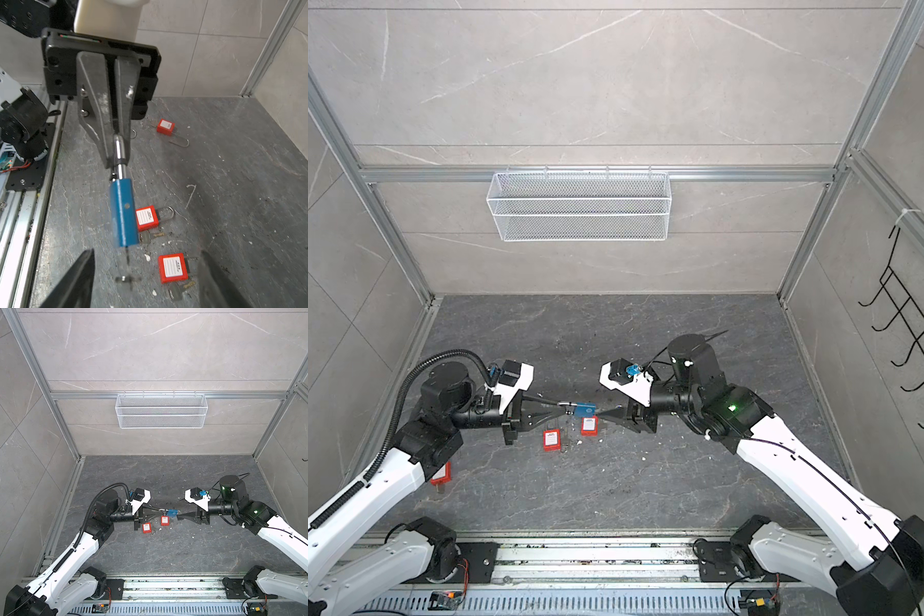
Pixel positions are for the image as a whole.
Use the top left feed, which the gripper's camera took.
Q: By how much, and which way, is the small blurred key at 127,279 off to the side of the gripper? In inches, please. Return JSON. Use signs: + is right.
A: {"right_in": -1.2}
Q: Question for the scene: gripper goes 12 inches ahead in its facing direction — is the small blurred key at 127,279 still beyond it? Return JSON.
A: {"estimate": false}
